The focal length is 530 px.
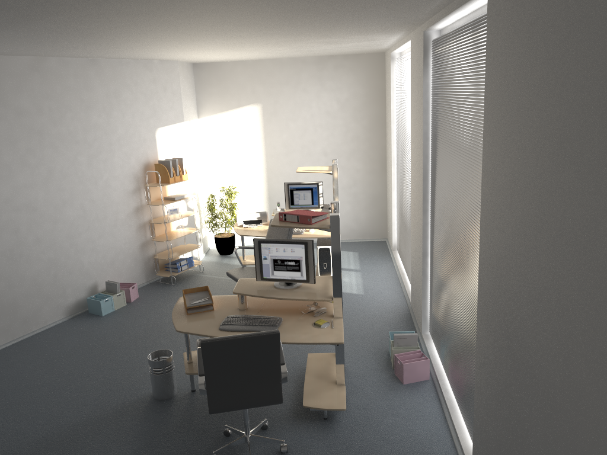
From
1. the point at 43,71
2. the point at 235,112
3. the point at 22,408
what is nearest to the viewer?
the point at 22,408

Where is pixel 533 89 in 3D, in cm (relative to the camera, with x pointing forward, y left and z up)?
(208, -91, 55)

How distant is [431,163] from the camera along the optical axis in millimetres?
4817

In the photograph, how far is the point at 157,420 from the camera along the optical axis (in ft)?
13.7

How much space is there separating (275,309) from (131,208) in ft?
11.3

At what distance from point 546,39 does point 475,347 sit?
2.11 meters

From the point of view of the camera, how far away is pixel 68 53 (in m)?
5.54

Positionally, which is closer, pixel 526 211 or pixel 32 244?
pixel 526 211

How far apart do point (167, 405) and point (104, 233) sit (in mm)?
2986

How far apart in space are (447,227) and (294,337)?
149 centimetres

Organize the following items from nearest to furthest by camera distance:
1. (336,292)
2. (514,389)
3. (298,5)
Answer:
1. (514,389)
2. (298,5)
3. (336,292)

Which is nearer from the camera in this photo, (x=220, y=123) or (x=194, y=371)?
(x=194, y=371)

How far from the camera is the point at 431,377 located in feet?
15.1

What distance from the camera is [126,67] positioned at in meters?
6.71

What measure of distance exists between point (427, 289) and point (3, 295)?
4.42 m

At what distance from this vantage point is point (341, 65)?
8125 millimetres

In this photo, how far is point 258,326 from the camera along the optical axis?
4040mm

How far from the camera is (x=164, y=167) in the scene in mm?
7004

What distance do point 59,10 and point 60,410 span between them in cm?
317

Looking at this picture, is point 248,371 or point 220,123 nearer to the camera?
point 248,371

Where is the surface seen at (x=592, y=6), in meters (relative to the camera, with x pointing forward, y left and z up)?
(1.59, -0.87, 0.67)

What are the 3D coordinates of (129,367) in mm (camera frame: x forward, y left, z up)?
(5043, 1669, -1345)

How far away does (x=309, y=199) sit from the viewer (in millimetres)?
7029
